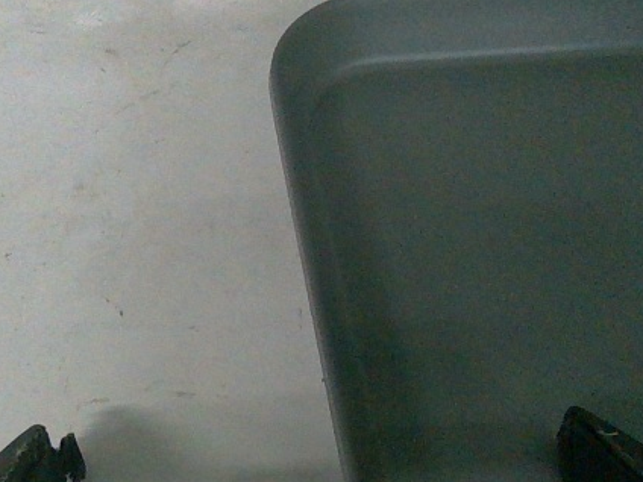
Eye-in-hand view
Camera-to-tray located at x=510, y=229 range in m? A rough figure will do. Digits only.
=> 0.13
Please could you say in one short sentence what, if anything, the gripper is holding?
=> The gripper does not appear to be holding anything.
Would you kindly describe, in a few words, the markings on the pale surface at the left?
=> Small dark specks and faint scuffs
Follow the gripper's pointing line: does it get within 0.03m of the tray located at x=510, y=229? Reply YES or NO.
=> NO
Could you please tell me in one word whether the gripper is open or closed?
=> Open
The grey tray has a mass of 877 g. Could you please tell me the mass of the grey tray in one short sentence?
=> The grey tray has a mass of 877 g.
